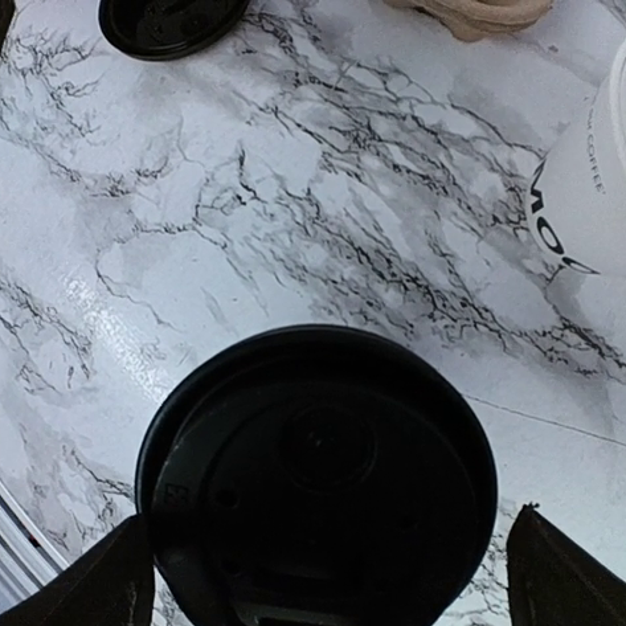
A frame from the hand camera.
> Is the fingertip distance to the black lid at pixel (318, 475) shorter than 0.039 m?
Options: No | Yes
Yes
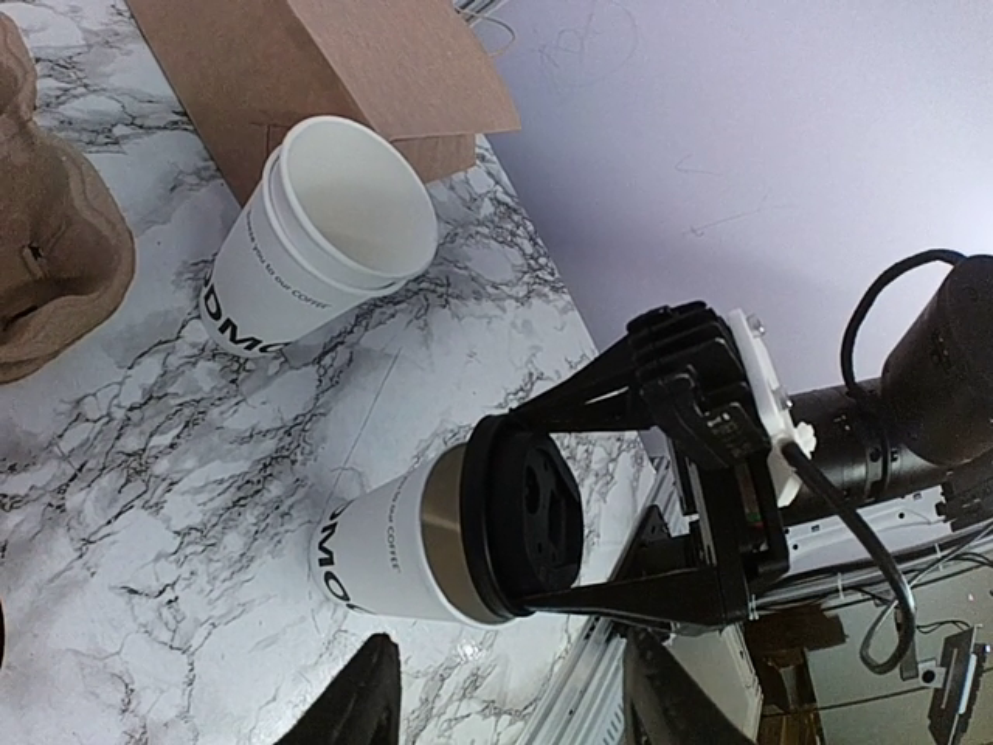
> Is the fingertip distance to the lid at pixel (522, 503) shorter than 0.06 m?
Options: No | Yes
No
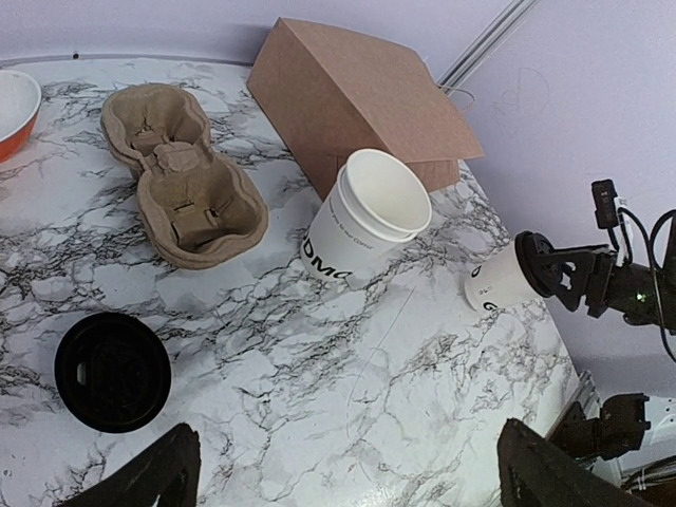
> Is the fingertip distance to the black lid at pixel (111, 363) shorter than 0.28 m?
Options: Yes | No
Yes
